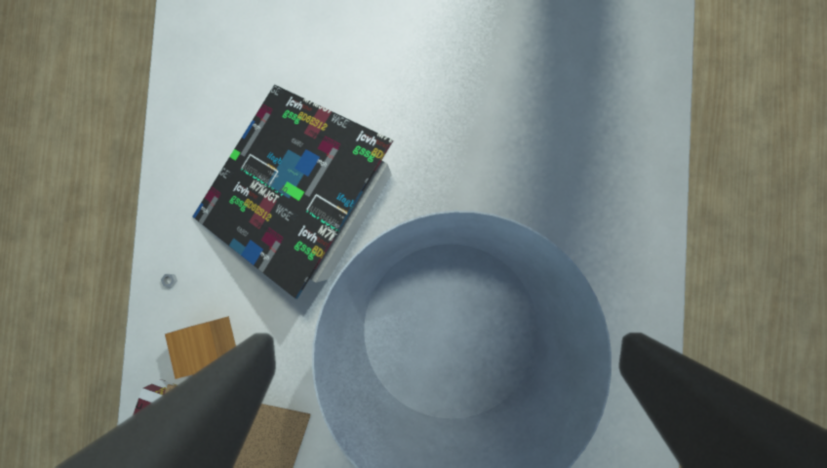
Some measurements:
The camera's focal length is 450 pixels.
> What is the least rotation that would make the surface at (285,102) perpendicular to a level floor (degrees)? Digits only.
65
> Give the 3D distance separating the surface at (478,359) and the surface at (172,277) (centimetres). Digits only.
33
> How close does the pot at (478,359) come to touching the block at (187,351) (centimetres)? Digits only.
13
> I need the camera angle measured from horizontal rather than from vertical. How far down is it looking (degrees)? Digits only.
87
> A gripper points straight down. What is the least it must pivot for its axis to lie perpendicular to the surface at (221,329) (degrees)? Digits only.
90
